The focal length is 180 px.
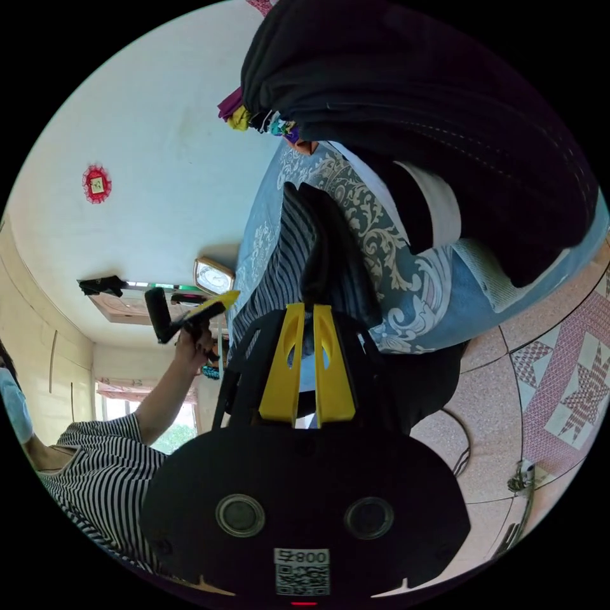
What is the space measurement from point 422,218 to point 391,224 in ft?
0.534

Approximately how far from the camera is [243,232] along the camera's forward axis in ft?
4.127

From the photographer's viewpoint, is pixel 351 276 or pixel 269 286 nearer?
pixel 351 276

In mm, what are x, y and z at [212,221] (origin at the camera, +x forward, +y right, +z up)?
(1099, -692, 644)

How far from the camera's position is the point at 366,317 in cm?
20.7

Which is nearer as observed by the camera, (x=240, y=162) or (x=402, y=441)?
(x=402, y=441)

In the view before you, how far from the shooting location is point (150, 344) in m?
2.797

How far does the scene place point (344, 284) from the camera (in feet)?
0.796

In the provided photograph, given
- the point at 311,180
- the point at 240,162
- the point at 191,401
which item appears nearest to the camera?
the point at 311,180

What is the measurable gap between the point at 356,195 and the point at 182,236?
1417mm

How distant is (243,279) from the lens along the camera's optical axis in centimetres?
112.6

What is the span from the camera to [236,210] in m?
1.068

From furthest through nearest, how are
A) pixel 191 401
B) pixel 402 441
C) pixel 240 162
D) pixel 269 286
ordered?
1. pixel 191 401
2. pixel 240 162
3. pixel 269 286
4. pixel 402 441

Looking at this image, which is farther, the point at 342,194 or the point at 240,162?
the point at 240,162

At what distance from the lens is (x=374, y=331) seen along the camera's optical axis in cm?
22.2

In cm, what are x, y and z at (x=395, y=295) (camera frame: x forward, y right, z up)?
(19.8, 10.4, 1.8)

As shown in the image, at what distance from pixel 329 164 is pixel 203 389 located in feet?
13.678

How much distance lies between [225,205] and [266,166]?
0.384 metres

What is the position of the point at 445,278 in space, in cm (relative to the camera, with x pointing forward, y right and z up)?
(14.7, 13.9, 3.2)

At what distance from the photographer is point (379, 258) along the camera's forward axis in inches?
8.81

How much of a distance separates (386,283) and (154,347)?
442.8 centimetres

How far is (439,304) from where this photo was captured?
158 millimetres

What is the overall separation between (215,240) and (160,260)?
59.7 cm
